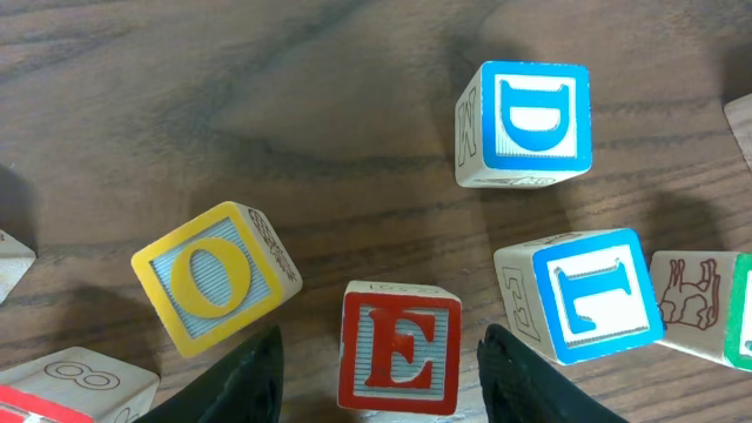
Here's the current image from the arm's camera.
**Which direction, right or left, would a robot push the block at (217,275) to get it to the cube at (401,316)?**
right

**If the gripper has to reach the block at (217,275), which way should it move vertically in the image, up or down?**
up

